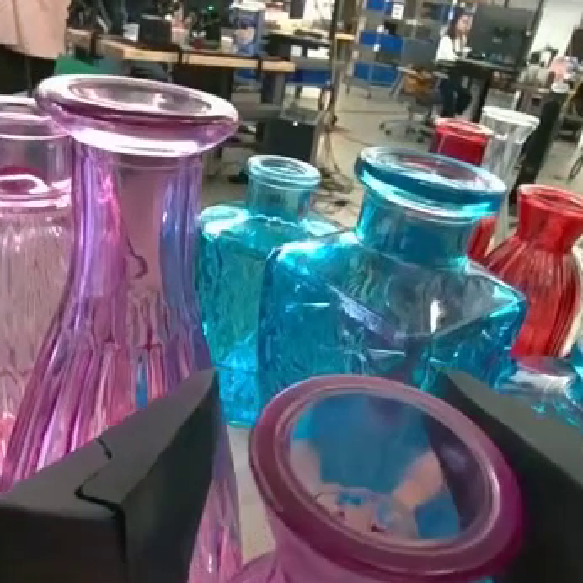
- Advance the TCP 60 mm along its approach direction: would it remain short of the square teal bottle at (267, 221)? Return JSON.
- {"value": true}
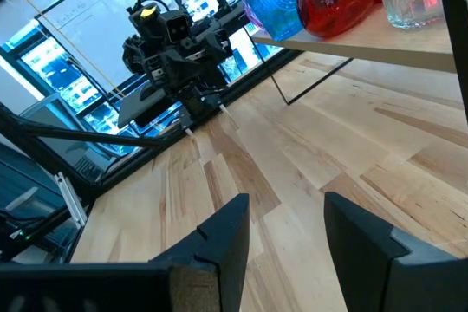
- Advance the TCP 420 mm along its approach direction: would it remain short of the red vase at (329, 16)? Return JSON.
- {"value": false}
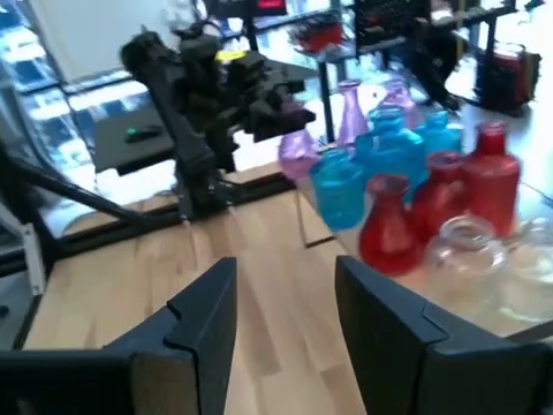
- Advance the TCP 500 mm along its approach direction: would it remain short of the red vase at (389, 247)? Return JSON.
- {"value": false}
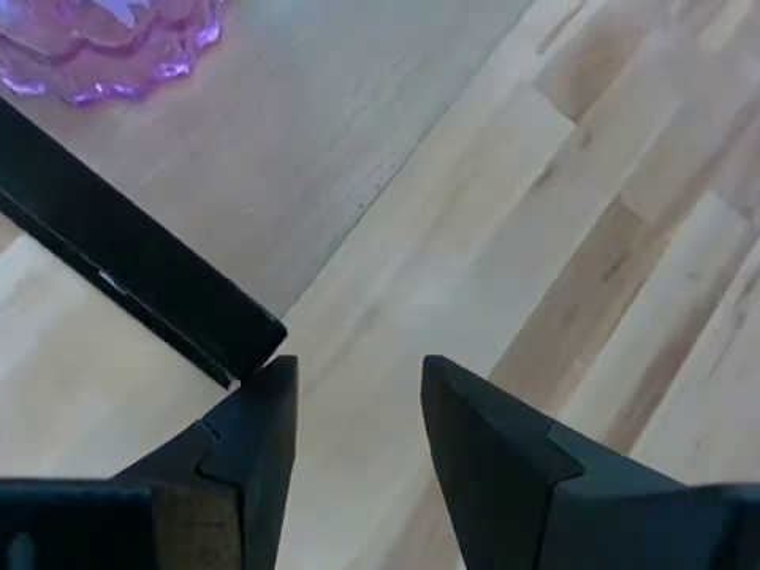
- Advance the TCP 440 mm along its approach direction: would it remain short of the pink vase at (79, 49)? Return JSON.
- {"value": false}
